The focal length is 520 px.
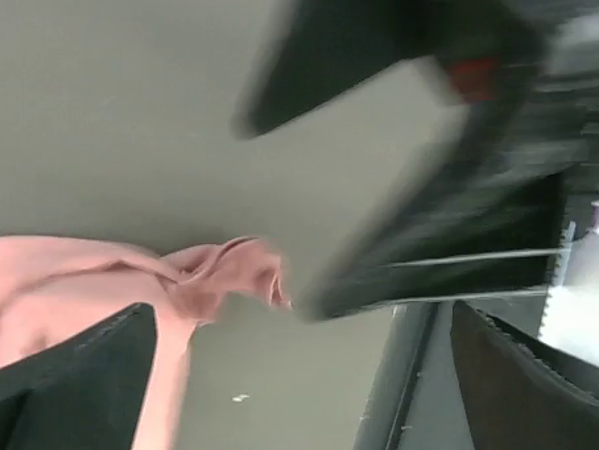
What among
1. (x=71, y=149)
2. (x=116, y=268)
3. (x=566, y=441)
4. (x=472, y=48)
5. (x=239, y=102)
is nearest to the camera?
(x=566, y=441)

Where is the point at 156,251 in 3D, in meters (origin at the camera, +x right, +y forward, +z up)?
(-0.129, 0.462, -0.024)

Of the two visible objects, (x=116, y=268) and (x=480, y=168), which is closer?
(x=480, y=168)

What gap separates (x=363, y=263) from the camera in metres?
0.148

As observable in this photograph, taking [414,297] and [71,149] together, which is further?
[71,149]

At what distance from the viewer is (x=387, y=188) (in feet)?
1.717

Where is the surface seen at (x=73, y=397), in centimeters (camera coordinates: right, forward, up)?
(-4.3, 9.6, -3.3)

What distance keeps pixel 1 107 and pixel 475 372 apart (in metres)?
0.469

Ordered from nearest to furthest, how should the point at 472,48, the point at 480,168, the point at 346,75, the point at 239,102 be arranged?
1. the point at 480,168
2. the point at 472,48
3. the point at 346,75
4. the point at 239,102

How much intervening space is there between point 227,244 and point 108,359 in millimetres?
348

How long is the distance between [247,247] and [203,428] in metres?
0.164

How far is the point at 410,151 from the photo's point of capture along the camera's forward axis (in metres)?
0.536

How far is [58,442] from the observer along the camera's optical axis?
90 mm

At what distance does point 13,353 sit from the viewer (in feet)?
1.229

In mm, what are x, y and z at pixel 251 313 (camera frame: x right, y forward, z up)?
(-44, 471, -81)

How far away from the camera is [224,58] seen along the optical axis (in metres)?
0.505

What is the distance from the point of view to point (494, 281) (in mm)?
159

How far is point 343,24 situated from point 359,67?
0.073 ft

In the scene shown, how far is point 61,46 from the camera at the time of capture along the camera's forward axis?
0.472m

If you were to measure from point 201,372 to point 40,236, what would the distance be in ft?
0.592

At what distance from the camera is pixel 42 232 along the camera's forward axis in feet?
1.455

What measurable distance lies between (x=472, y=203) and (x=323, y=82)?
110mm
